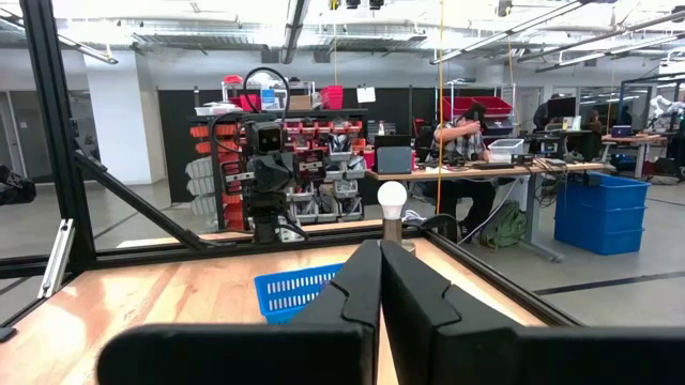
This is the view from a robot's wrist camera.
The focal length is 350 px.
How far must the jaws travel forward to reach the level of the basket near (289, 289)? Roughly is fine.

33 cm

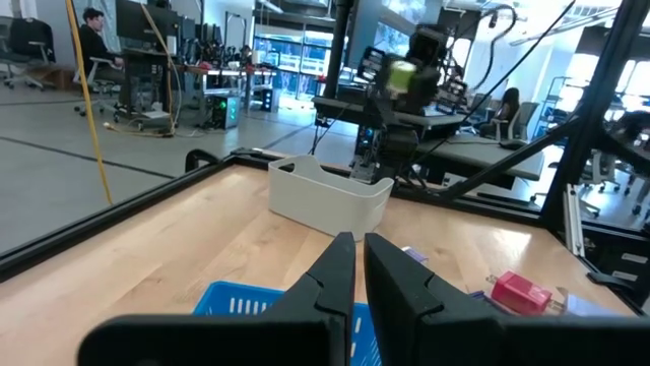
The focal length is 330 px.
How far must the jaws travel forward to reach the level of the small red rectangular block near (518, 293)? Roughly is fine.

24 cm

